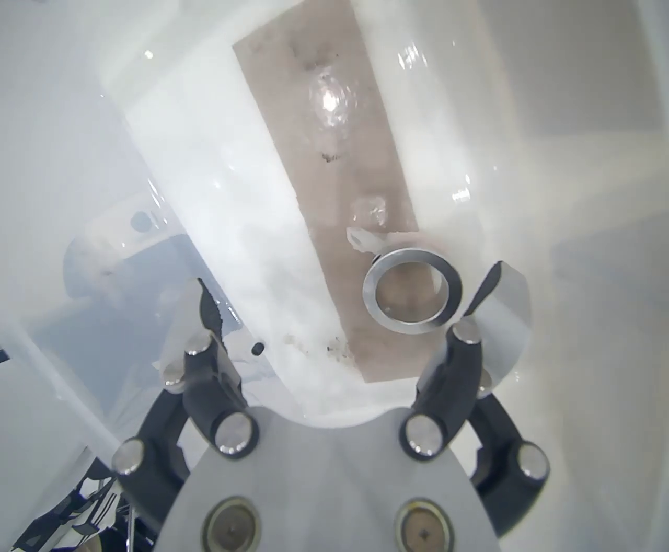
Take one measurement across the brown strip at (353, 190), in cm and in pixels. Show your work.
Real size ≈ 5.6 cm
Edge pixels: (301, 210), (402, 172)
Size in the image = √((402 - 301)² + (210 - 172)²) = 108 px
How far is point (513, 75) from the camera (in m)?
0.10
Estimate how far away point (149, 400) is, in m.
0.25
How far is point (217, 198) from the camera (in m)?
0.15
